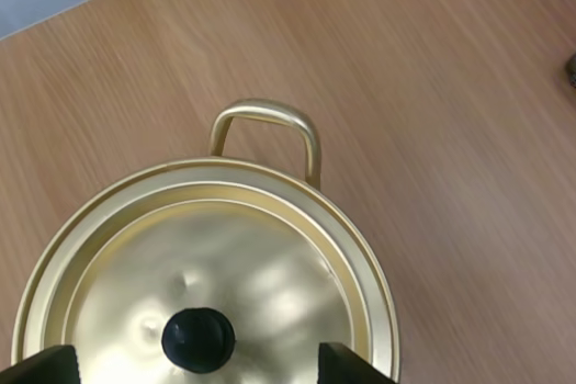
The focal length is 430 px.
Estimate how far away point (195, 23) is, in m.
0.32
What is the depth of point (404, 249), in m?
0.26
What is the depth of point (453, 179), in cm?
27.0
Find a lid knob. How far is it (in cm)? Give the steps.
Position in the image: (199, 340)
Opposite edges: (198, 308), (198, 373)
Apparent size = 373 - 308 = 65 px
Actual size ≈ 2.5 cm
Distance from the camera = focal length × actual size / apparent size = 430 × 2.5 / 65 = 16.5 cm
